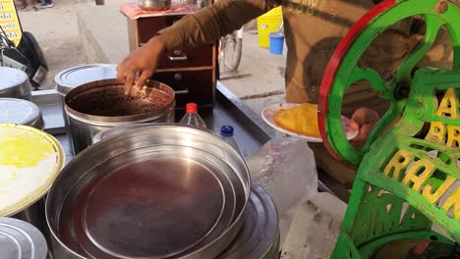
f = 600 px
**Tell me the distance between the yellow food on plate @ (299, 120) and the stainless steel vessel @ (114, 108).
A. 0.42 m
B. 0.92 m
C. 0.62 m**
A. 0.42 m

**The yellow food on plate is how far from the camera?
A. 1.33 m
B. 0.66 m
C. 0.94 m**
A. 1.33 m

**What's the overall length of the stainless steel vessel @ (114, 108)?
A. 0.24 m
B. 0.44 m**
A. 0.24 m

